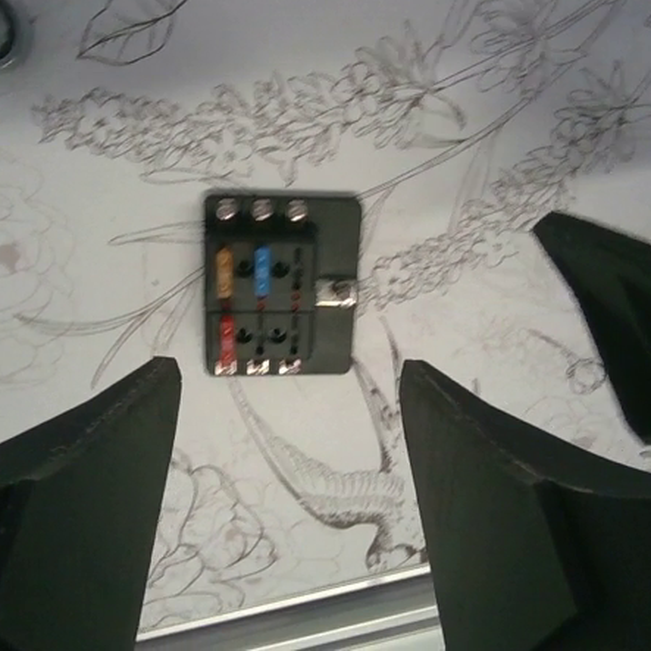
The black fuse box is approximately 70 mm in width.
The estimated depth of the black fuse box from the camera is 242 mm.
